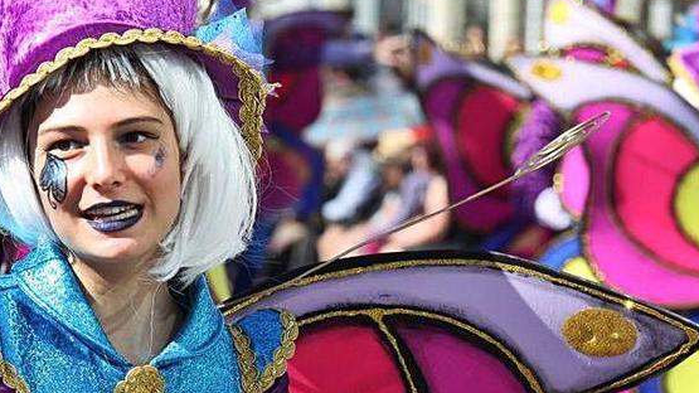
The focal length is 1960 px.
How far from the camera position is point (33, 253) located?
82.7 inches

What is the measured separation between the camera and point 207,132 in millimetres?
2117

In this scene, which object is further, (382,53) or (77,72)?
(382,53)

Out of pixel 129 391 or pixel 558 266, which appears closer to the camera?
pixel 129 391

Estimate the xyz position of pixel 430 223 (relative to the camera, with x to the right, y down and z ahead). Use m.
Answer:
(0.31, 0.11, 7.62)

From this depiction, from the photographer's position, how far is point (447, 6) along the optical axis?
54.7 feet

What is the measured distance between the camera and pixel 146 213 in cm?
209

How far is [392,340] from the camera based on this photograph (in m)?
2.56

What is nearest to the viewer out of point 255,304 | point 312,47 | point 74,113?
point 74,113

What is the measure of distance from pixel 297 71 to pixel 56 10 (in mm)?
6335

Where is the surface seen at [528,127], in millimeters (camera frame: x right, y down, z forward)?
(539, -207, 5923)

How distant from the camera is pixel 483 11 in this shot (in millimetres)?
25466

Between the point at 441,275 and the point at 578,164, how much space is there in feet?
10.2

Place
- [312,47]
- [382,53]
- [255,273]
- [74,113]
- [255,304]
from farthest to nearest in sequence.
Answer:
1. [382,53]
2. [312,47]
3. [255,273]
4. [255,304]
5. [74,113]

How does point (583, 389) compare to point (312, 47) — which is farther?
point (312, 47)

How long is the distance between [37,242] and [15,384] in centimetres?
19

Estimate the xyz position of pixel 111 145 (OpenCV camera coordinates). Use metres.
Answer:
(-0.25, -0.05, 2.06)

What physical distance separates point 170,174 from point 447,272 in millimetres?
511

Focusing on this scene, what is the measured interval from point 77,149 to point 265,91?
0.25 m

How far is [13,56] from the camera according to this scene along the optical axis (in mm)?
2037

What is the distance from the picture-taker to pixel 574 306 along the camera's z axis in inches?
97.8

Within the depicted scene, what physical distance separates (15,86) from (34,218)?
147 millimetres

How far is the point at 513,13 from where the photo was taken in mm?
12982
